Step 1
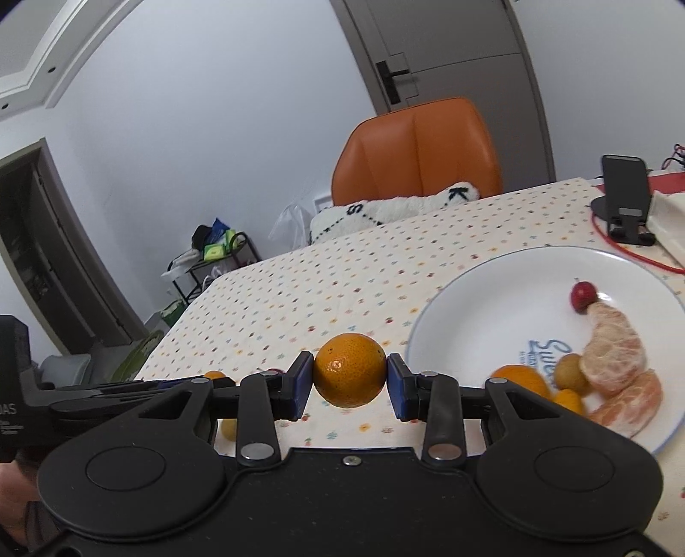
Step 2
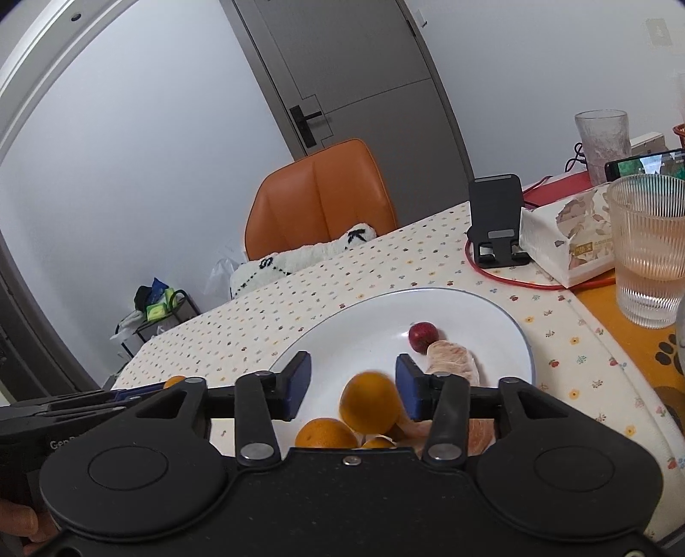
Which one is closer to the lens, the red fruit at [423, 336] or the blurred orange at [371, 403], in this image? the blurred orange
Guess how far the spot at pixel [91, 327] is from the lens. around 191.7 cm
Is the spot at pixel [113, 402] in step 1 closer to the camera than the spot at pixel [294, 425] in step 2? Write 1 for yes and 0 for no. 1
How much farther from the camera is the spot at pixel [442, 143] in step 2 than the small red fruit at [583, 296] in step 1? 136.1 cm
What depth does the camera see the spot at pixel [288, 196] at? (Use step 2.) around 84.3 cm
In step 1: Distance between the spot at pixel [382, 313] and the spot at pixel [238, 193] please around 173.7 cm
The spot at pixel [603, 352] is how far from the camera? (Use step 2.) around 16.8 cm
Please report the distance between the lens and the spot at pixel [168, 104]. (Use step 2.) around 135.0 cm
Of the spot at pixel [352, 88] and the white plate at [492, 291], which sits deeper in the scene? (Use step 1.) the spot at pixel [352, 88]
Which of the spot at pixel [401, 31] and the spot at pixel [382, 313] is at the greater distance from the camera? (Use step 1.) the spot at pixel [401, 31]
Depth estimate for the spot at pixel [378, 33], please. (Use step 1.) around 121.5 cm
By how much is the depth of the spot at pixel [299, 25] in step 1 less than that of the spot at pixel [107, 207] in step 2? 32.2 cm
